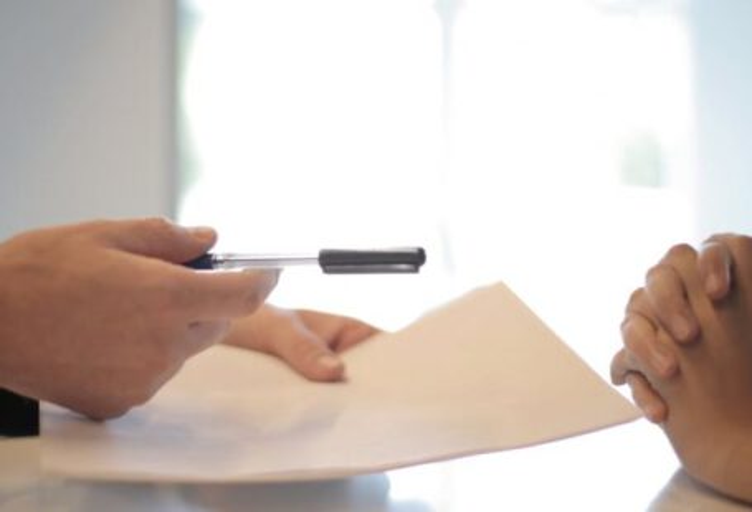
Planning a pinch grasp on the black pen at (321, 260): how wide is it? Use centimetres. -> 1.1 centimetres, roughly.
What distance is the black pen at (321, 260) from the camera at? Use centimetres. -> About 56.5 centimetres from the camera.
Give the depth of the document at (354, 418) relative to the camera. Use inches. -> Roughly 21.6 inches from the viewpoint.
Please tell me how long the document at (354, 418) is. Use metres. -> It comes to about 0.261 metres.
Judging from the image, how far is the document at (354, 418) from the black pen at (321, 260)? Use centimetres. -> Best guess: 7.5 centimetres.
